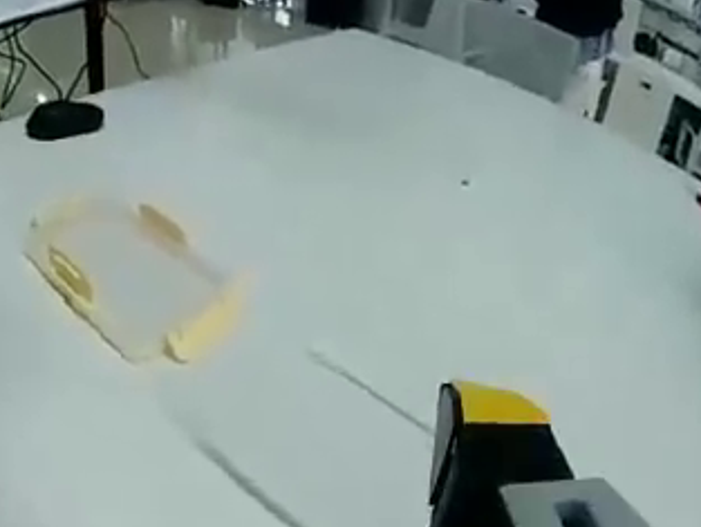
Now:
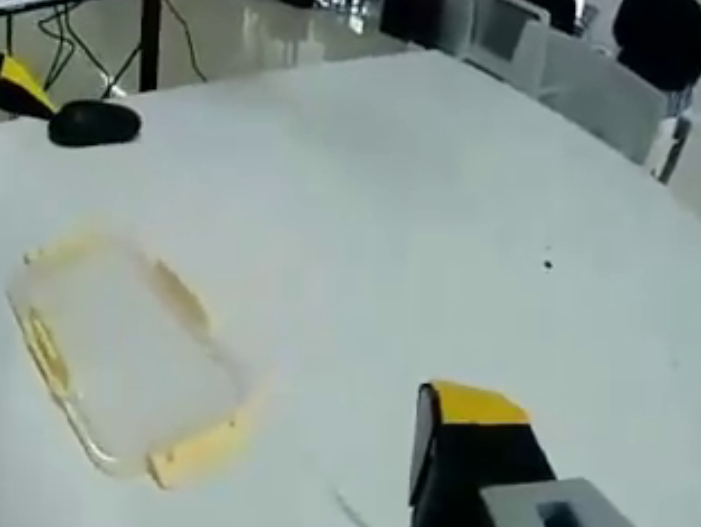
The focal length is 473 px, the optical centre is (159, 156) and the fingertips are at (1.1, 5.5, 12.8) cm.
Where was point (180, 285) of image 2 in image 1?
[161, 217]
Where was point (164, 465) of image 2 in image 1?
[177, 343]
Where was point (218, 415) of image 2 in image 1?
[210, 305]
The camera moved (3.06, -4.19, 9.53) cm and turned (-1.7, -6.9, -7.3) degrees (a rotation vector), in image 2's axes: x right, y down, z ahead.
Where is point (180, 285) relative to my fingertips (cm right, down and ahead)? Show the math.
Same point in image 1: (161, 217)
Lens distortion: small
With the camera's turn undone = (161, 217) rotated by (1.7, 6.9, 7.3) degrees = (211, 207)
Parallax in y = 207 - 285 = -78 px
Pixels from centre = 207 - 156 = 51 px
Depth = (focal length * move down - pixels from centre * move ahead) / parallax = (473 * (-4.19) - 51 * 9.53) / (-78) = (-1981.87 - 486.03) / (-78) = -2467.9 / (-78) = 31.6 cm
Right of the camera: about 1.4 cm
Down from the camera: about 8.9 cm
From the fingertips = (right, down, depth) - fingertips = (1.4, 8.9, 31.6) - (1.1, 5.5, 12.8) = (0.3, 3.4, 18.8) cm
Would closing now pinch that exact spot? no
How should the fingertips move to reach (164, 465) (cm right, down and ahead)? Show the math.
Same point in image 1: (177, 343)
Lens distortion: too large to triangulate
Estimated depth: about 21.3 cm
Right of the camera: about 0.3 cm
Down from the camera: about 16.4 cm
From the fingertips = (right, down, depth) - fingertips = (0.3, 16.4, 21.3) - (1.1, 5.5, 12.8) = (-0.8, 10.9, 8.5) cm
Would closing now pinch that exact spot? no
